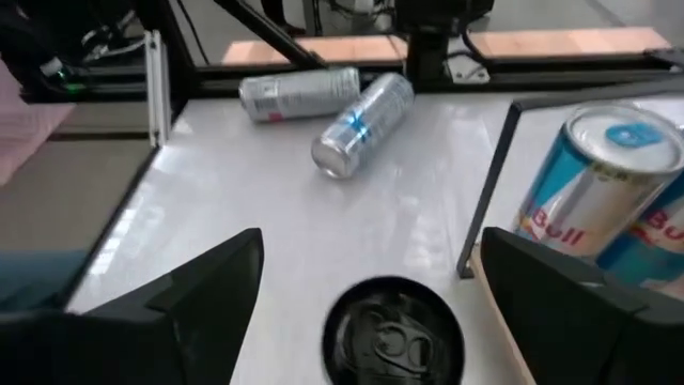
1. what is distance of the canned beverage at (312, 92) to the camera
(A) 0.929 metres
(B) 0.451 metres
(B) 0.451 metres
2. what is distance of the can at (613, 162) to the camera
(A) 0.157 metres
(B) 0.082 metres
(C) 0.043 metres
(A) 0.157 metres
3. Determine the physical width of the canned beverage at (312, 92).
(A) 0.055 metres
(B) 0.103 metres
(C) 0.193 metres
(A) 0.055 metres
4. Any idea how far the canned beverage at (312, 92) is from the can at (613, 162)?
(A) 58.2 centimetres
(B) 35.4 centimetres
(B) 35.4 centimetres
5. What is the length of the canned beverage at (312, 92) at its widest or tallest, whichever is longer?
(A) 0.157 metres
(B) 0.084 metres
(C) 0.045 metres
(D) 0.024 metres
(A) 0.157 metres
